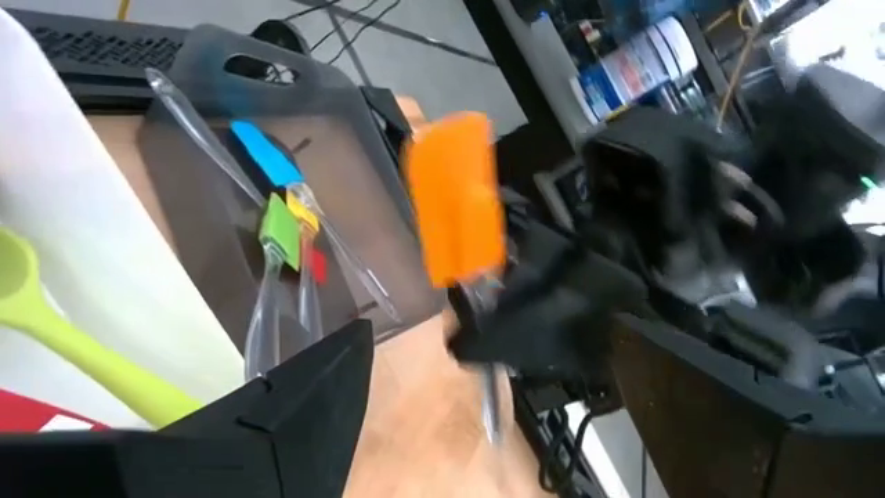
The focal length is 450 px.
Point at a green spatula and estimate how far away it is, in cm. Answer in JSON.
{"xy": [284, 230], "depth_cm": 27.5}
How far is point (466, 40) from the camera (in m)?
3.779
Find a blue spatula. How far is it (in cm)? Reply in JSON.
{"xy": [266, 150], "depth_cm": 32.3}
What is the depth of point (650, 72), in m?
0.823
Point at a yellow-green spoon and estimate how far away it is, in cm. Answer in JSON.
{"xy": [71, 334], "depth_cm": 15.6}
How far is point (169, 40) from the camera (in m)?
0.285
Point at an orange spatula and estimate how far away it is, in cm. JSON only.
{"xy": [457, 194], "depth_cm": 15.2}
